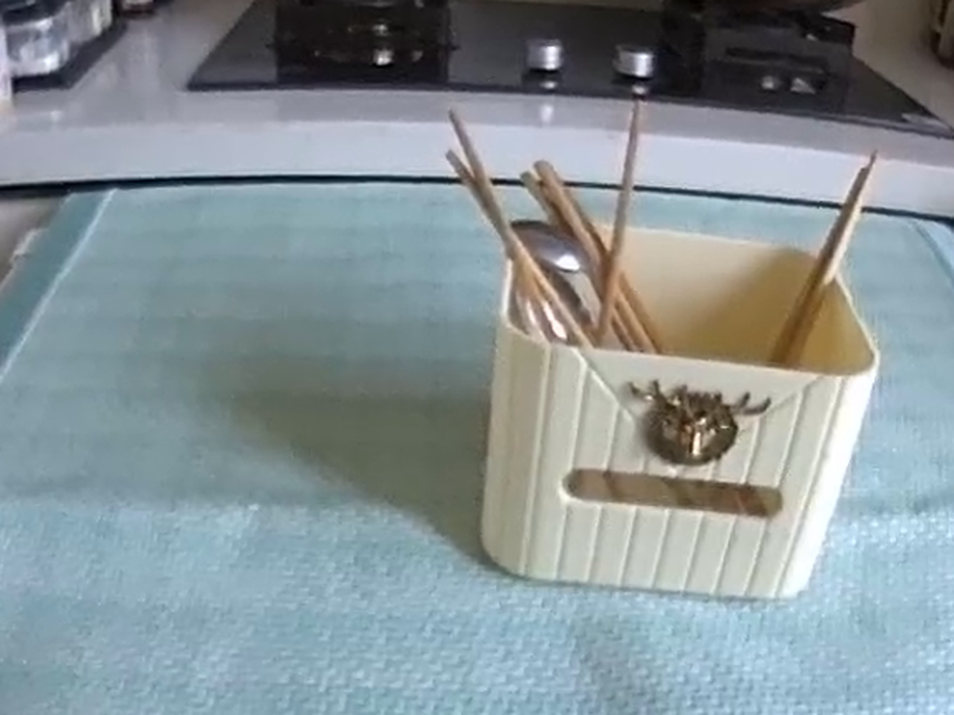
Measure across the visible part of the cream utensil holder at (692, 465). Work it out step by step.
Real span ~ 15.6 cm
Opposite edges: (493, 396), (860, 428)
Span in the image = sqrt((860 - 493)**2 + (428 - 396)**2) = 368 px
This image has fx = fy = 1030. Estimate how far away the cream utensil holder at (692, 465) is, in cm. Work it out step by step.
Depth = focal length * real span / span in the image = 1030 * 15.6 / 368 = 43.7 cm
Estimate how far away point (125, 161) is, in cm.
82.0
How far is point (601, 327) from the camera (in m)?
0.47
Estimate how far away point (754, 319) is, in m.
0.49
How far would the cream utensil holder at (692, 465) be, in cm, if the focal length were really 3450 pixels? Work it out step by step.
Depth = focal length * real span / span in the image = 3450 * 15.6 / 368 = 146.2 cm
